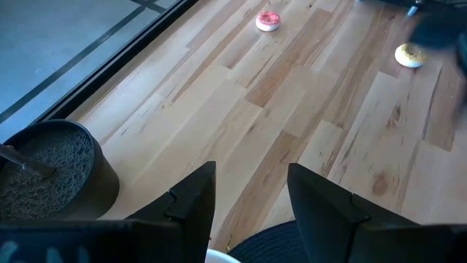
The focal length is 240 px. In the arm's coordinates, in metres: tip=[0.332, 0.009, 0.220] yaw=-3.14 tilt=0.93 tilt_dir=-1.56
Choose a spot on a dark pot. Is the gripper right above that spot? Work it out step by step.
Dark pot: pixel (50, 172)
Where the gripper would land: (245, 246)
Error right in the picture ~ -0.215 m
Error up in the picture ~ 0.061 m
Picture right, in the arm's axes = (cos(yaw), sin(yaw)) = (cos(-3.14), sin(-3.14)) = (-1.000, -0.002)
Picture up, in the arm's axes = (-sin(yaw), cos(yaw)) = (0.002, -1.000)
Move = error right * picture right + error up * picture up = -0.215 * (-1.000, -0.002) + 0.061 * (0.002, -1.000) = (0.215, -0.061) m
Goal = tip + move = (0.332, 0.009) + (0.215, -0.061) = (0.547, -0.052) m
Distance to move = sqrt(0.215**2 + (-0.061)**2) = 0.223 m
Lined up (within 0.02 m)? 0.223 >= 0.02, so no
